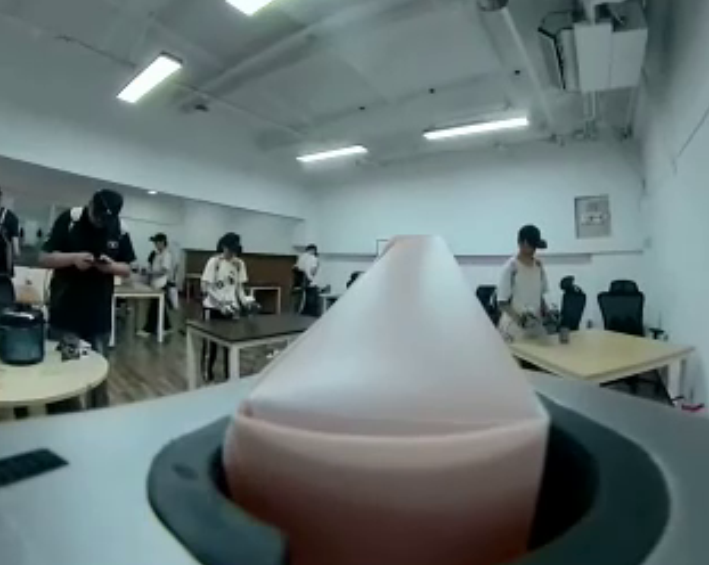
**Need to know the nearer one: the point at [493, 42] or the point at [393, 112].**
the point at [493, 42]

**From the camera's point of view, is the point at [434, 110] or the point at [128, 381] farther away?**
the point at [434, 110]

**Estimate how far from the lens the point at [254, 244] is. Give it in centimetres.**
693 centimetres

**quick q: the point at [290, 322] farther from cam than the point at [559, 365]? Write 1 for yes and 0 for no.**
1

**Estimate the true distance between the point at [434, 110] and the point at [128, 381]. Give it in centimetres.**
488 centimetres

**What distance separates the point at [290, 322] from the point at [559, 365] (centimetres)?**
241 centimetres

